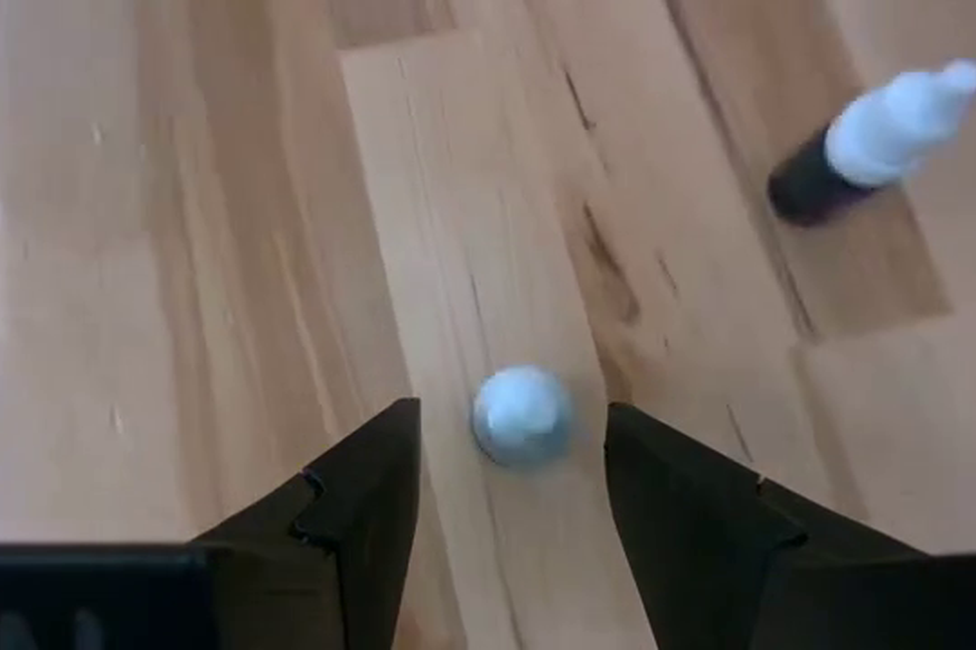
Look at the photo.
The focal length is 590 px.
The in-plane displacement between the gripper axis and the small bottle at x=870, y=147 amounts to 2.7 inches to the right and 2.0 inches up.
